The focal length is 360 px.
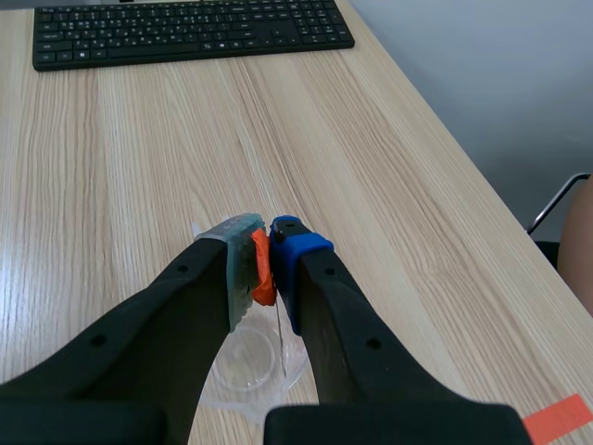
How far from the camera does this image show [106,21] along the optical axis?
0.471m

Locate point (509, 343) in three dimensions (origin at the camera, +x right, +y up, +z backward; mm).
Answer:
(178, -105, -308)

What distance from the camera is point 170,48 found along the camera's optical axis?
1.515 ft

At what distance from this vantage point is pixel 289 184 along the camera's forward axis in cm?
37.6

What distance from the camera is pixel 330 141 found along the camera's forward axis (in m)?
0.416

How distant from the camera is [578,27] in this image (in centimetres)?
51.8

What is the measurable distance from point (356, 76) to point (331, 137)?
0.127 metres

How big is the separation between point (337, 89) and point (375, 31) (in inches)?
9.17

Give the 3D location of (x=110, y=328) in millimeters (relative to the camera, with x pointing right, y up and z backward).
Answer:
(-35, -20, -66)

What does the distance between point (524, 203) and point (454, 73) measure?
0.346 metres

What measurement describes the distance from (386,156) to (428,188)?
0.195ft

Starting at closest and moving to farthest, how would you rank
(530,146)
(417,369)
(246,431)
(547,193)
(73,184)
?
(417,369)
(246,431)
(73,184)
(530,146)
(547,193)

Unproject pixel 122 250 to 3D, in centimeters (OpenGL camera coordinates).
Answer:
(-15.8, -2.7, -31.7)

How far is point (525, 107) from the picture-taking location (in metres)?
0.628

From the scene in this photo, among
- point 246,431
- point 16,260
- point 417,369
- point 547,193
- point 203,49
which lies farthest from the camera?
point 547,193

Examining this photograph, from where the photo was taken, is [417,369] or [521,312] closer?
[417,369]

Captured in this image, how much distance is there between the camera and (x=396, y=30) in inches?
24.02

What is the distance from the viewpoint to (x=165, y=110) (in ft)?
1.362

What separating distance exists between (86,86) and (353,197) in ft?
1.111

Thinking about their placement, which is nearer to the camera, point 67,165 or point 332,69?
point 67,165

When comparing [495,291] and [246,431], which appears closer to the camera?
[246,431]

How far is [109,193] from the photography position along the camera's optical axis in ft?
1.140

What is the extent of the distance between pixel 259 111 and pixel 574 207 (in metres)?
0.440
